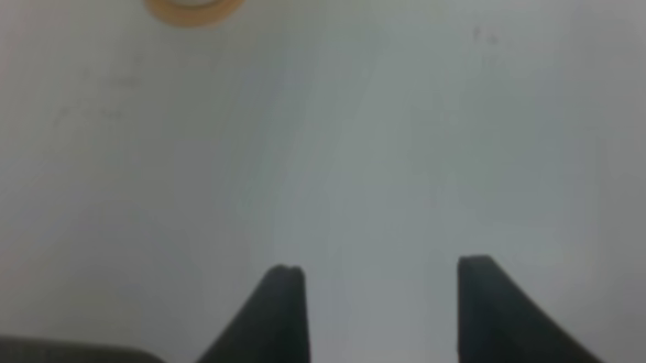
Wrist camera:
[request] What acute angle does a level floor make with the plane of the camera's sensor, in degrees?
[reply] 27 deg
